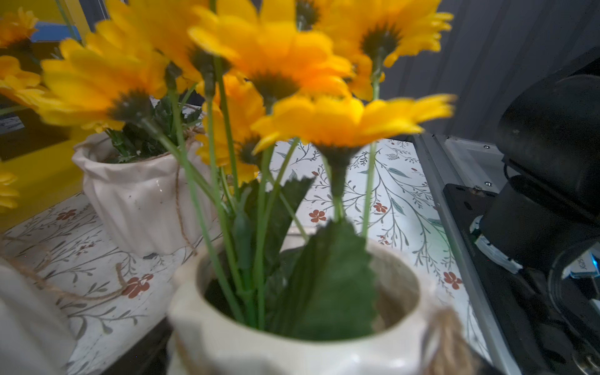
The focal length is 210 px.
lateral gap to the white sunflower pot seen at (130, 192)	4 inches left
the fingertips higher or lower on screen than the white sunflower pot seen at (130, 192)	lower
